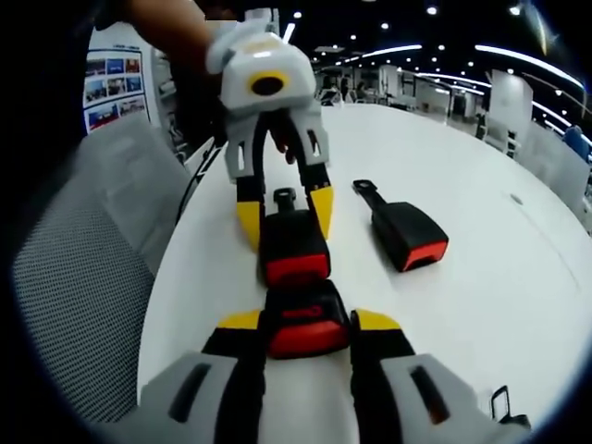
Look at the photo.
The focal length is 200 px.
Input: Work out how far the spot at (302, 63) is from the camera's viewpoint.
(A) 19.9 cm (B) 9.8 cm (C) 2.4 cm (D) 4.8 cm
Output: B
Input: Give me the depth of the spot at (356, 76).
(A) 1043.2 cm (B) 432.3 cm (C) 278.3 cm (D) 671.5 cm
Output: B
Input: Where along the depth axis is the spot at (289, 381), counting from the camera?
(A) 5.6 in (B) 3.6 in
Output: B
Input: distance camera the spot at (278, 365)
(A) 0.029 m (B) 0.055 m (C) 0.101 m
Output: C
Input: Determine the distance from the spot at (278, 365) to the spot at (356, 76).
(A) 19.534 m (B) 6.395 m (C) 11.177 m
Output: B
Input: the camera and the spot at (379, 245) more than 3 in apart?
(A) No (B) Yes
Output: B
